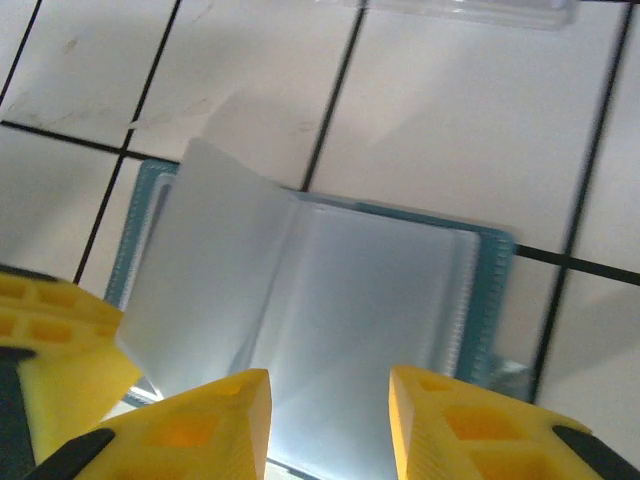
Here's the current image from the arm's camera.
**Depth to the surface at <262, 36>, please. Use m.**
around 0.184 m

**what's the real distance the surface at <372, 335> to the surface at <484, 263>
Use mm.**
around 46 mm

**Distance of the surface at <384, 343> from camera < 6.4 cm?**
no

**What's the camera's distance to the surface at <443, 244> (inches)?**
around 5.5 in

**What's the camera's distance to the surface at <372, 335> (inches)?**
around 5.5 in

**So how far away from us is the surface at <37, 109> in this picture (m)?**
around 0.218 m

